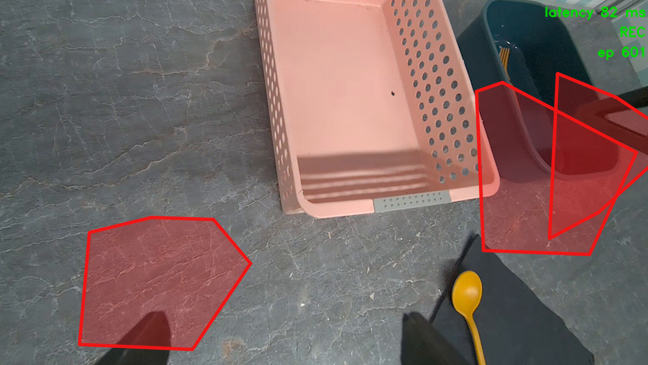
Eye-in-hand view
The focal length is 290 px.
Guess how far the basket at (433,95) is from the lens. approx. 34.6 centimeters
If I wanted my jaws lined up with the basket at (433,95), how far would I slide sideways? right: 18.5 centimeters
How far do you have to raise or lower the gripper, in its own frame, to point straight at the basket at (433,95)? up: 0.3 centimeters
